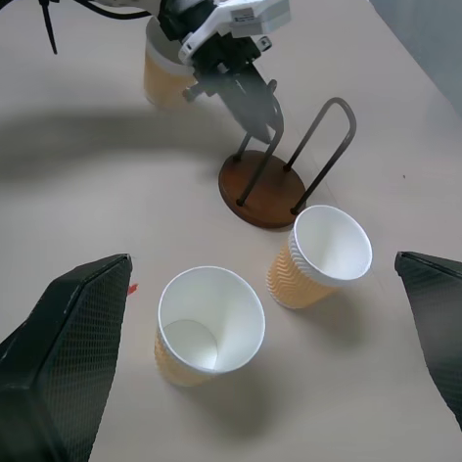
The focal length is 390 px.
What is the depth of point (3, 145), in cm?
36.7
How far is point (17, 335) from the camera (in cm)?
6.4
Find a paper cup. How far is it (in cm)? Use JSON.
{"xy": [211, 320], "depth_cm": 32.3}
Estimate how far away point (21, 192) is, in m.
0.348
